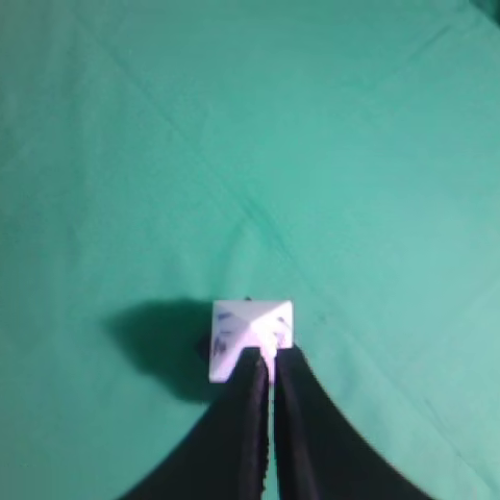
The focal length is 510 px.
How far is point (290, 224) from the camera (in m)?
0.49
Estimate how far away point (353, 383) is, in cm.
43.6
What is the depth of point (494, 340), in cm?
45.7
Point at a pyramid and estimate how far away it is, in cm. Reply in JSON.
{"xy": [238, 328], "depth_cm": 35.5}
